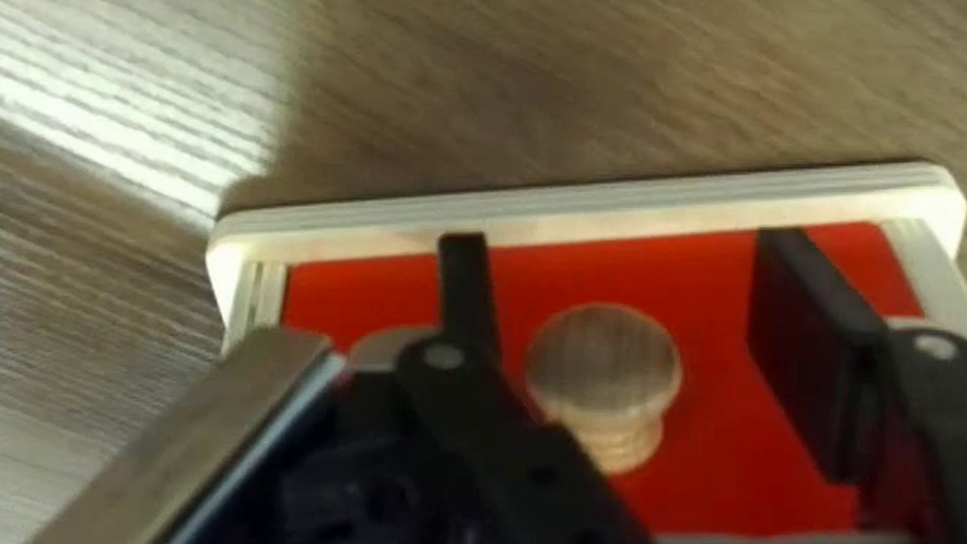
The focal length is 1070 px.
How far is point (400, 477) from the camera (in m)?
0.118
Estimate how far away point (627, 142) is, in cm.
20.8
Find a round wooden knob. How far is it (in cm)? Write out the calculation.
Pixel: (602, 357)
Edges: (554, 318), (661, 428)
Apparent size = √((661 - 554)² + (428 - 318)²) = 153 px
Real size ≈ 2.7 cm
Depth = focal length · real size / apparent size = 1070 · 2.7 / 153 = 18.9 cm
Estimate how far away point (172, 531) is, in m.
0.094
